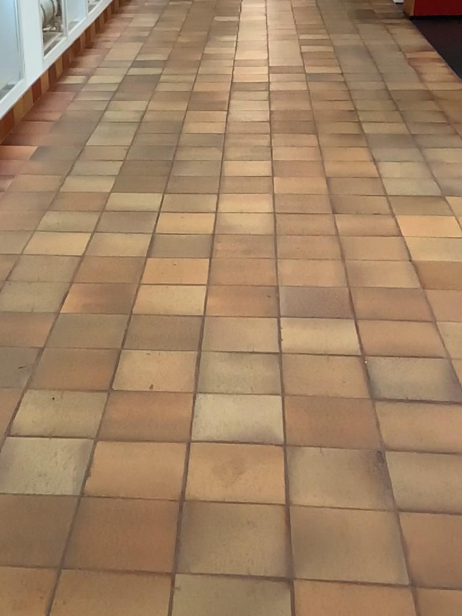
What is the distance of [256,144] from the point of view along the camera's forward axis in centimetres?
495

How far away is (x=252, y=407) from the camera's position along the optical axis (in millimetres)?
2737

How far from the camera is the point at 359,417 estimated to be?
270cm

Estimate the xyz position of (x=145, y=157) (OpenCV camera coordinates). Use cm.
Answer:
(-43, -76, 476)

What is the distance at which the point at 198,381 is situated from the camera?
113 inches

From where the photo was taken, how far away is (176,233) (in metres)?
3.90

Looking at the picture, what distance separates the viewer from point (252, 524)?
7.49ft

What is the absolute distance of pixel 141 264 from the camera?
362 cm

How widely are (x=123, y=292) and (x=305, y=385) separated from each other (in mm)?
870

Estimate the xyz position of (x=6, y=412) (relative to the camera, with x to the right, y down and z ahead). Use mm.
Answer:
(-635, 296, 2692)

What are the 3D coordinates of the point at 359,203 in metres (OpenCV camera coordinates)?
(0.56, -0.46, 4.22)

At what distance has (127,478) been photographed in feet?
7.97

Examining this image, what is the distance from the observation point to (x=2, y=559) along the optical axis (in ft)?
7.06
